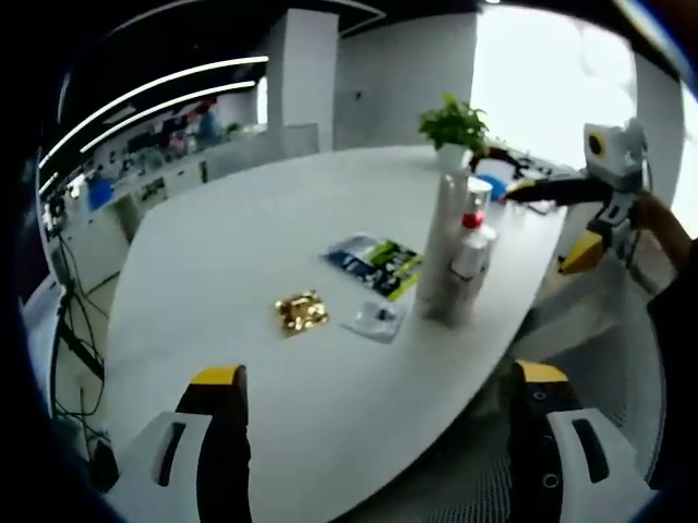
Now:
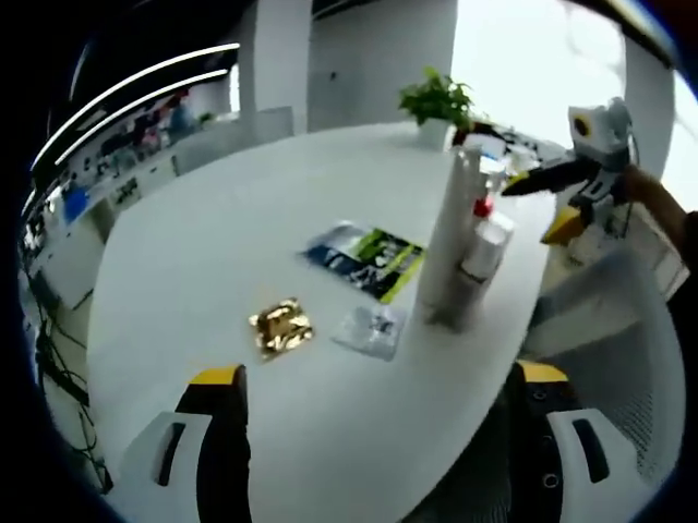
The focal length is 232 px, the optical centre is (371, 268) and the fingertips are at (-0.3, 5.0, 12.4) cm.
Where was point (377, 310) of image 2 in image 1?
[384, 305]
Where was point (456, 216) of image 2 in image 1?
[444, 226]
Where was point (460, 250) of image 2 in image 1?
[449, 253]
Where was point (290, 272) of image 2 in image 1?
[311, 271]
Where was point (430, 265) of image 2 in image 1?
[425, 266]
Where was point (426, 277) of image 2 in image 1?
[423, 277]
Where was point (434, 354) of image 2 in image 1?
[430, 344]
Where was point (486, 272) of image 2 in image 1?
[472, 272]
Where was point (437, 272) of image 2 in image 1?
[431, 272]
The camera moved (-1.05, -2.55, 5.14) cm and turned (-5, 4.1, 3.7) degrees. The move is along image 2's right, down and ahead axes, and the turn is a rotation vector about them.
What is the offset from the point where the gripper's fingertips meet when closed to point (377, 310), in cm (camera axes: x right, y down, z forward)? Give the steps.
Same point in image 1: (384, 305)
Lens distortion: small
With the camera's turn undone = (384, 305) rotated by (5, -4.1, -3.7) degrees = (369, 284)
Disparity in y = 284 − 310 = -26 px
Pixels from centre = 284 − 268 = 16 px
Depth = (focal length × move down − pixels from centre × move ahead) ÷ disparity = (232 × (-2.55) − 16 × 5.14) ÷ (-26) = (-591.6 − 82.24) ÷ (-26) = -673.84 ÷ (-26) = 25.9 cm
Right of the camera = (x − centre x) × depth ÷ focal length = (377 − 371) × 25.9 ÷ 232 = 0.7 cm
Down from the camera = (y − centre y) × depth ÷ focal length = (310 − 268) × 25.9 ÷ 232 = 4.7 cm
From the fingertips = (right, down, depth) − fingertips = (0.7, 4.7, 25.9) − (-0.3, 5.0, 12.4) = (1.0, -0.3, 13.5) cm
Would the fingertips close on that exact spot? no
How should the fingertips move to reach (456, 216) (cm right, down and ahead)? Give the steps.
Same point in image 1: (444, 226)
Lens distortion: small
With the camera's turn undone = (444, 226) rotated by (5, -4.1, -3.7) degrees = (424, 202)
Disparity in x = 424 − 456 = -32 px
Pixels from centre = 424 − 371 = 53 px
Depth = (focal length × move right − pixels from centre × move ahead) ÷ disparity = (232 × (-1.05) − 53 × 5.14) ÷ (-32) = (-243.6 − 272.42) ÷ (-32) = -516.02 ÷ (-32) = 16.1 cm
Right of the camera ≈ 6.3 cm
Down from the camera ≈ -3.9 cm
From the fingertips = (right, down, depth) − fingertips = (6.3, -3.9, 16.1) − (-0.3, 5.0, 12.4) = (6.6, -8.9, 3.7) cm
Would the fingertips close on that exact spot? no
